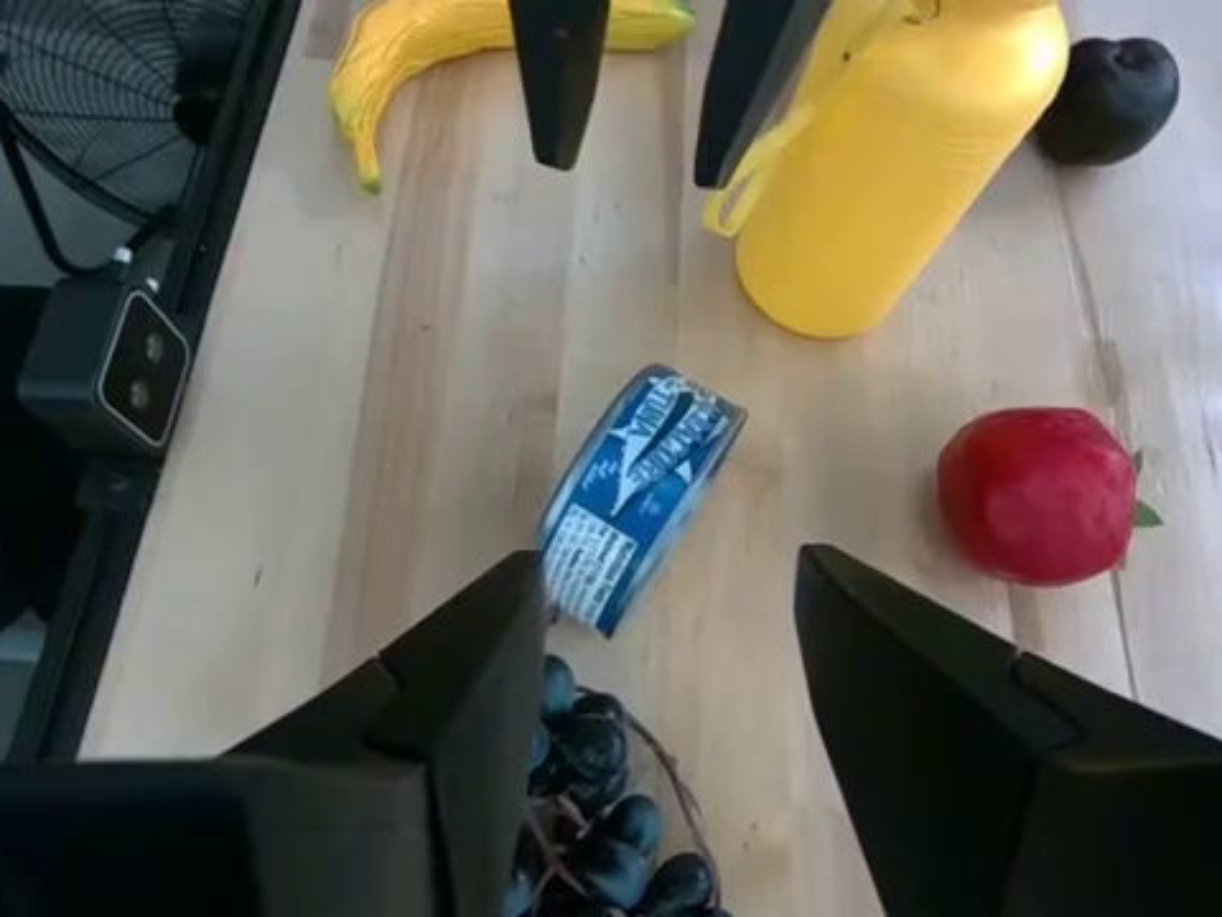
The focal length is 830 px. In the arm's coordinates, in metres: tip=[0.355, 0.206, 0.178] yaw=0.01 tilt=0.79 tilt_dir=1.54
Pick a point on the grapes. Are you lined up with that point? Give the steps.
Grapes: at (594, 796)
Where the gripper would land if lowered straight down: (627, 724)
Error right in the picture ~ -0.010 m
Error up in the picture ~ -0.019 m
Picture right, in the arm's axes = (cos(yaw), sin(yaw)) = (cos(0.01), sin(0.01)) = (1.000, 0.010)
Picture up, in the arm's axes = (-sin(yaw), cos(yaw)) = (-0.010, 1.000)
Move = error right * picture right + error up * picture up = -0.010 * (1.000, 0.010) + (-0.019) * (-0.010, 1.000) = (-0.010, -0.019) m
Target = tip + move = (0.355, 0.206) + (-0.010, -0.019) = (0.345, 0.187) m
Distance to move = sqrt((-0.010)**2 + (-0.019)**2) = 0.021 m
Lined up (within 0.02 m)? 0.021 >= 0.02, so no
